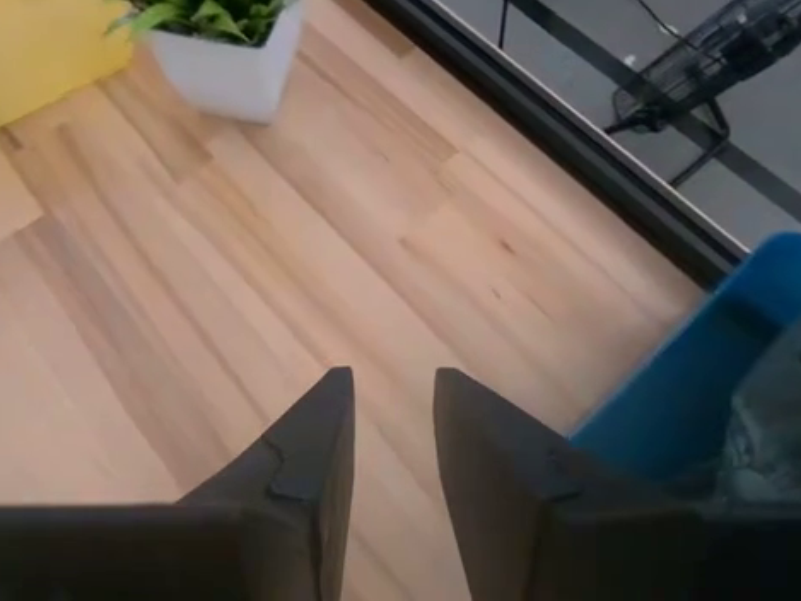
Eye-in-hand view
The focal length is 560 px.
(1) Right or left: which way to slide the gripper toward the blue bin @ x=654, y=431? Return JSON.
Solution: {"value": "right"}
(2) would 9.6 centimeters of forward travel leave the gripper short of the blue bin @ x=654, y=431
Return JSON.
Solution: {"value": true}
